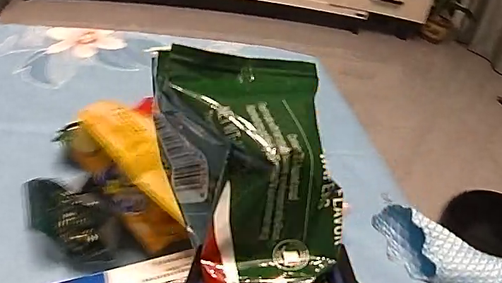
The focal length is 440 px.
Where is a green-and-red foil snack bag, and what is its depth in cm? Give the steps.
Position in the image: (236, 124)
Opposite edges: (202, 272), (339, 244)
Size in the image = √((339 - 202)² + (272 - 244)²) = 140 px
Actual size ≈ 3.5 cm
Depth = focal length × actual size / size in the image = 440 × 3.5 / 140 = 11.0 cm
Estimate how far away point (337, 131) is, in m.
0.52
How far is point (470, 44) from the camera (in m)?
2.59
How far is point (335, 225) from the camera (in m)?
0.11
